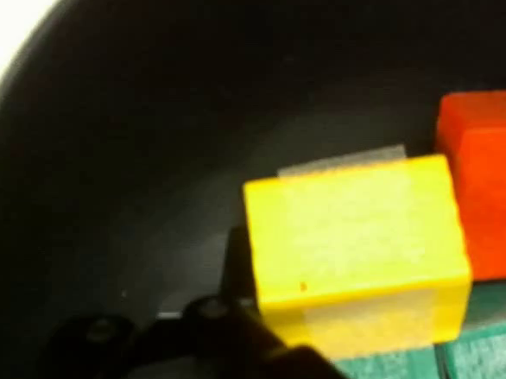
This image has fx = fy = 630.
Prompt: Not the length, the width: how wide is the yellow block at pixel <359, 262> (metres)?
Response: 0.042 metres

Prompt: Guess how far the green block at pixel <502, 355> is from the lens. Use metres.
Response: 0.146 metres

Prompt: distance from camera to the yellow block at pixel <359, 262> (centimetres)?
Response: 12.6 centimetres

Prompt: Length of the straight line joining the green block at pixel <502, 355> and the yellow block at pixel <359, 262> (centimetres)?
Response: 4.6 centimetres

